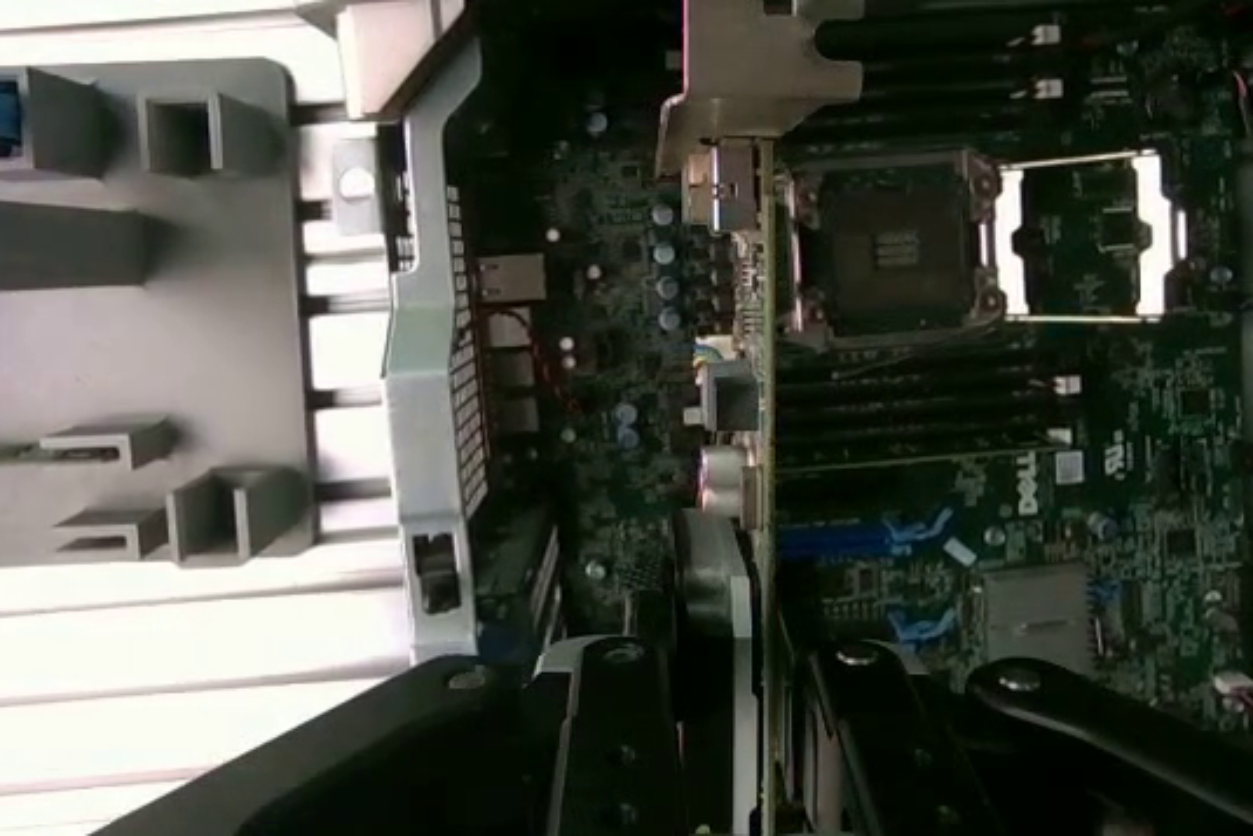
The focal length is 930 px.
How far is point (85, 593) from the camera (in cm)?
39.4
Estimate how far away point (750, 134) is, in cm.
14.4
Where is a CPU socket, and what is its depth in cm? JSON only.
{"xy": [893, 235], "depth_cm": 36.8}
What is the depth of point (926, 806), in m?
0.077
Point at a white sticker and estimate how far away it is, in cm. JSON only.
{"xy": [1071, 462], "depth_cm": 37.8}
